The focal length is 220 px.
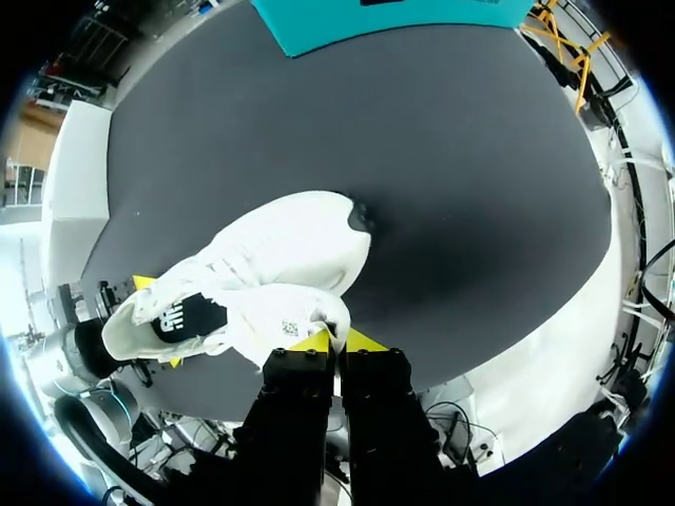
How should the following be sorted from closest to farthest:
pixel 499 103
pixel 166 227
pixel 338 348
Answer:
pixel 338 348 → pixel 499 103 → pixel 166 227

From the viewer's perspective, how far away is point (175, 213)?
0.718ft

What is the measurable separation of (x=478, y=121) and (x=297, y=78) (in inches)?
7.72

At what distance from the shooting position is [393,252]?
0.627ft

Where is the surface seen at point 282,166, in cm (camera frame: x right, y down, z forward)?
(-5.4, -7.8, 19.8)

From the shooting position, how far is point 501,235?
0.176 metres

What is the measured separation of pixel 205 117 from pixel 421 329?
343 mm

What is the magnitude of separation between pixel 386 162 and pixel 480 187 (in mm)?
94

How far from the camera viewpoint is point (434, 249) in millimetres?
186

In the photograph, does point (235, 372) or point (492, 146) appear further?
point (235, 372)

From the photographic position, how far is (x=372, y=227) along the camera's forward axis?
0.629 ft

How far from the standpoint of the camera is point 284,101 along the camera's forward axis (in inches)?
7.57

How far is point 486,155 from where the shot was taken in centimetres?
17.1

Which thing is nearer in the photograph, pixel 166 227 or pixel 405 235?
pixel 405 235

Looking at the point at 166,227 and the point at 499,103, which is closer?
the point at 499,103

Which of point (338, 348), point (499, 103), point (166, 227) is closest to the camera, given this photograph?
point (338, 348)

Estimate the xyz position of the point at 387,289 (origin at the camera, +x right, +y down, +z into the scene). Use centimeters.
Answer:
(4.3, 3.6, 19.4)

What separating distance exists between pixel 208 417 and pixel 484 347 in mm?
429

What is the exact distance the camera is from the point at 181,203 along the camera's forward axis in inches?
8.52

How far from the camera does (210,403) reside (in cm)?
24.2

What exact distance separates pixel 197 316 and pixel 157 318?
2.92 inches

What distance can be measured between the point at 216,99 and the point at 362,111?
0.185m

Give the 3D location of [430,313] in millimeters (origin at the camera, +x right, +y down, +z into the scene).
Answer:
(86, 61, 191)
